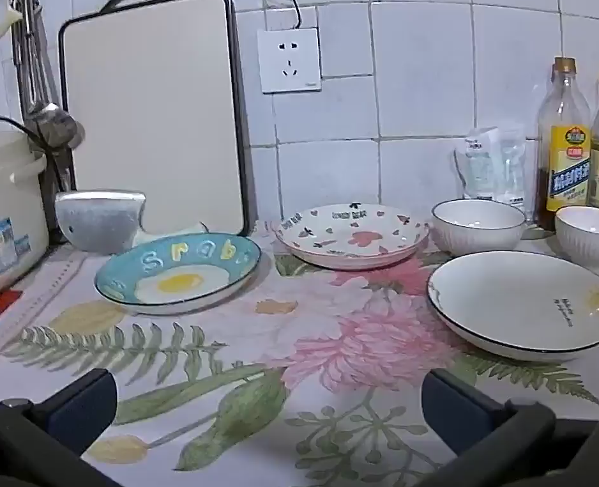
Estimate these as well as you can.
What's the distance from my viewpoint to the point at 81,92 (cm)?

It's 64.1 centimeters away.

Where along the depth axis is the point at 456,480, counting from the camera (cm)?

The point at 456,480 sits about 6.7 centimeters away.

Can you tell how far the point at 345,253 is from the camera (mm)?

About 603 millimeters from the camera.

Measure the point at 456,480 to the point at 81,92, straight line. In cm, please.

Somewhere around 72.3 centimeters.

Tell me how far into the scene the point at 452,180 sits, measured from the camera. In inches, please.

Maybe 27.5 inches.

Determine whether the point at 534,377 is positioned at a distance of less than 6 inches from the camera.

no

